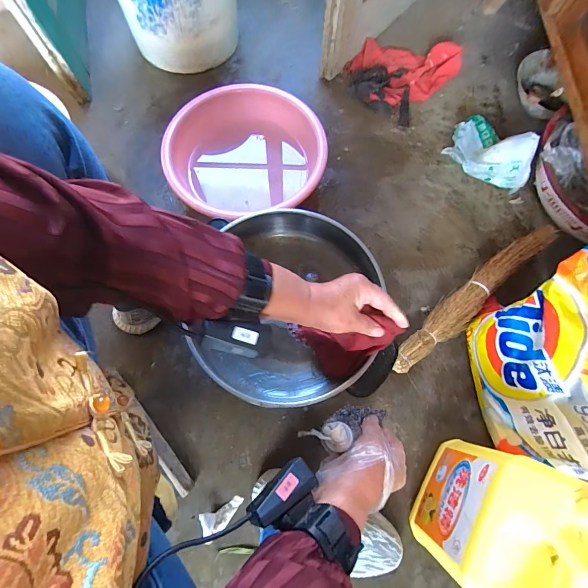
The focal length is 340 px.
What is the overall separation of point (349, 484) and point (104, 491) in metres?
0.242

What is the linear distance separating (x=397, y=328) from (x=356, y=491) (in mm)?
190

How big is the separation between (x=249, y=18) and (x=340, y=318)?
3.214ft

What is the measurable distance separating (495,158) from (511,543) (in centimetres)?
68.0

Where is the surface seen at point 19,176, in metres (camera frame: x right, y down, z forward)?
(-0.173, -0.074, 0.214)

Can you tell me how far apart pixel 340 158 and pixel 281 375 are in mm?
528

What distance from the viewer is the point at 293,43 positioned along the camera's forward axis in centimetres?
92.3

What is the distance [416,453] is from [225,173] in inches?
71.21

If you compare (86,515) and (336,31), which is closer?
(86,515)

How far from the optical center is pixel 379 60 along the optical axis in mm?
877

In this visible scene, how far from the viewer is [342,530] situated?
0.305m

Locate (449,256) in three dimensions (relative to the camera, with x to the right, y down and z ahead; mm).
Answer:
(340, -81, 742)

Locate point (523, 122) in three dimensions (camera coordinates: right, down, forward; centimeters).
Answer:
(55.0, -41.3, 81.5)

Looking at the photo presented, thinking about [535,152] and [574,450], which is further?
[535,152]

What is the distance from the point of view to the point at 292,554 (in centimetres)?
28.0

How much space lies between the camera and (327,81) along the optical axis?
86.3 cm

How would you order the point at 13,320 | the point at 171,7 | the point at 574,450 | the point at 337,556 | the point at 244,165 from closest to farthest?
the point at 13,320
the point at 337,556
the point at 574,450
the point at 171,7
the point at 244,165

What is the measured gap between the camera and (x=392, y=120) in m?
0.833

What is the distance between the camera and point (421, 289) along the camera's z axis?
0.700 metres

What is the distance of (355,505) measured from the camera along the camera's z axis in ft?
1.091

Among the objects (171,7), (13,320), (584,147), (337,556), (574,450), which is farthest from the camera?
(171,7)

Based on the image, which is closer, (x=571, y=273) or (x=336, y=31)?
(x=571, y=273)

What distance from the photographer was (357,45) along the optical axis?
0.847 metres
